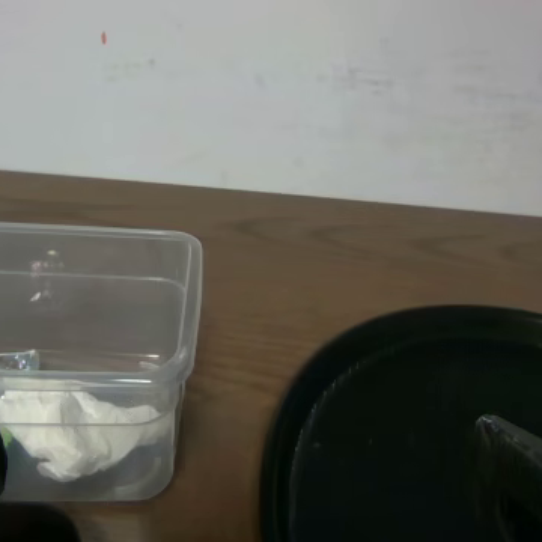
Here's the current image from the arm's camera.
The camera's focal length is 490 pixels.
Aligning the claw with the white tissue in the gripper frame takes 8 centimeters left and 12 centimeters down.
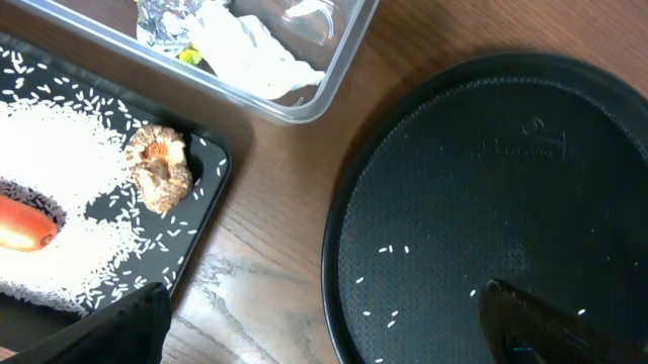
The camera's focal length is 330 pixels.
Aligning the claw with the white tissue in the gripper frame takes 5 centimeters left and 4 centimeters up.
